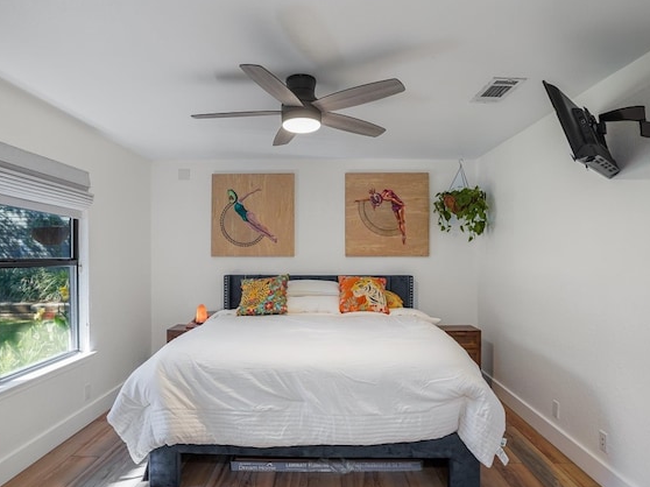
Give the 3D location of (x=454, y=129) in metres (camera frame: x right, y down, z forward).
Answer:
(1.08, -0.94, 3.23)

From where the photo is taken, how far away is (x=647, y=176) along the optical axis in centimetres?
199

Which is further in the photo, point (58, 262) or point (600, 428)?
point (58, 262)

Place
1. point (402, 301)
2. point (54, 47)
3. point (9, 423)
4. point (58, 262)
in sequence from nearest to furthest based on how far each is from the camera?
point (54, 47), point (9, 423), point (58, 262), point (402, 301)

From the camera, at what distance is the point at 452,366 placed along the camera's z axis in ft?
7.14

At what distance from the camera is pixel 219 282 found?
14.1ft

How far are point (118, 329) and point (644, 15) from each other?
421 centimetres

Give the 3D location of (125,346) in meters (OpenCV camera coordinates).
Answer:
(-1.91, 0.99, 3.72)

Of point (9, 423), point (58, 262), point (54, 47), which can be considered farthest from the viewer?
point (58, 262)

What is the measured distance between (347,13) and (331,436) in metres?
2.11

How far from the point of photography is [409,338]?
8.59ft

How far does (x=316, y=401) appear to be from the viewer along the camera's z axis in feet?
7.12

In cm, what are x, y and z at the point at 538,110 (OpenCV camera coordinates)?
(152, -94, 276)

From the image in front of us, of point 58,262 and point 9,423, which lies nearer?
point 9,423

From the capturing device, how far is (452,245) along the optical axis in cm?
427

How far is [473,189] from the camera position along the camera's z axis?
4.09m

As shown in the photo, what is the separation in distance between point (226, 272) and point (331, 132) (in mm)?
1976

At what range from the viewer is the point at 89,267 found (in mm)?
3166

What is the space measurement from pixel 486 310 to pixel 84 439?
12.1ft

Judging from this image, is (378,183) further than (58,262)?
Yes

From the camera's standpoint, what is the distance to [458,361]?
2.24 metres

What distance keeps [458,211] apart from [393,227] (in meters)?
0.72

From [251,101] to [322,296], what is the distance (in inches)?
78.4
